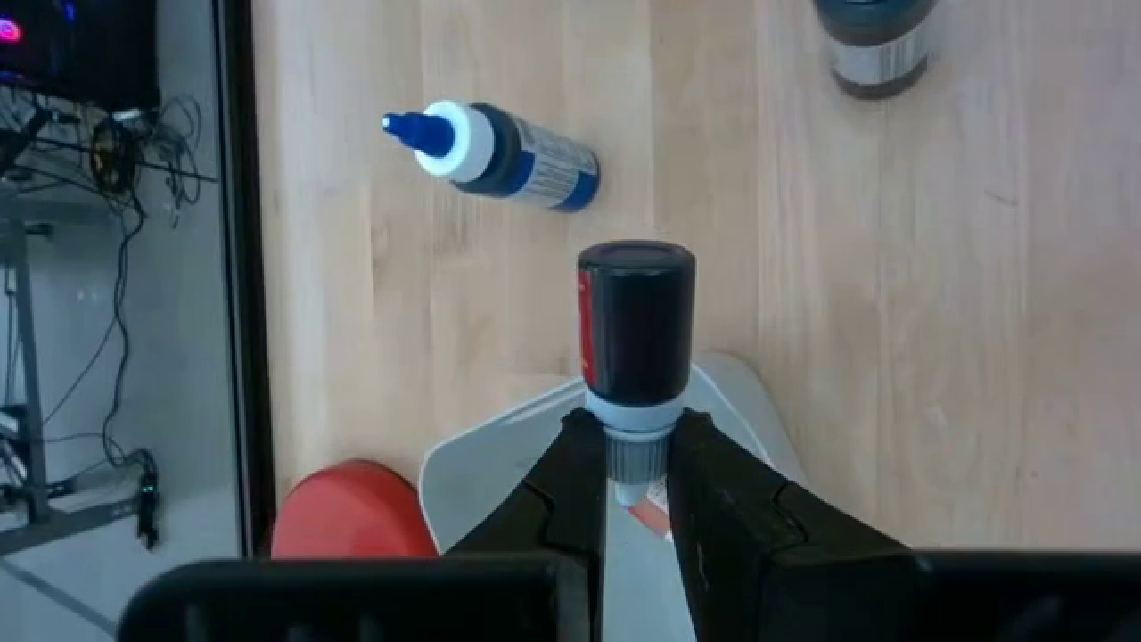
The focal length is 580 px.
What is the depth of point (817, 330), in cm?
23.3
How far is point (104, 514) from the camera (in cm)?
202.0
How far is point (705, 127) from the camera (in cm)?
25.2
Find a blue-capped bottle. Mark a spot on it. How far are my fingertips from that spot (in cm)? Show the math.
Where the fingertips would meet: pixel (628, 428), depth ≈ 11.0 cm
Blue-capped bottle: pixel (505, 159), depth ≈ 21.7 cm
Ahead = object depth − fingertip depth = 21.7 − 11.0 = 10.7 cm
Right of the fingertips ≈ -3.6 cm
Down from the fingertips ≈ -8.2 cm
Distance = √(ahead² + right² + down²) = √(10.7² + (-3.6)² + (-8.2)²) = 14.0 cm
